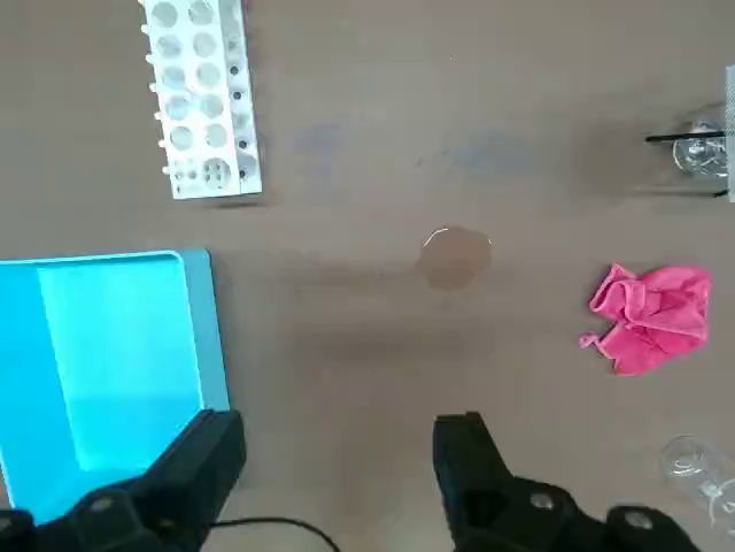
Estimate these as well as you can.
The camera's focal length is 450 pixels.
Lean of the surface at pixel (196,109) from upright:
84 deg
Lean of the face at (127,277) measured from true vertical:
89 deg
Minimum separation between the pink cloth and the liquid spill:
139 millimeters
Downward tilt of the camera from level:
79 deg
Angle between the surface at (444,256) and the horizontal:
0 deg
